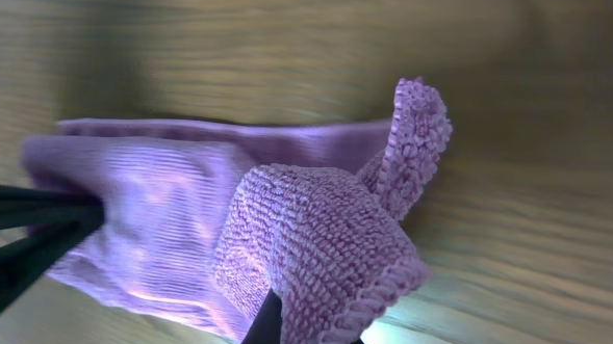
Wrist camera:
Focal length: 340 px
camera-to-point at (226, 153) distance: 0.168 m
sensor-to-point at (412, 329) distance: 0.145 m
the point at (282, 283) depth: 0.075 m
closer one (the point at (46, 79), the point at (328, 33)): the point at (328, 33)
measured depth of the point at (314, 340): 0.062 m
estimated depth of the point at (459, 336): 0.138 m
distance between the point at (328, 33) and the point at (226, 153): 0.074 m
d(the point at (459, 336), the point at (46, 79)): 0.293 m
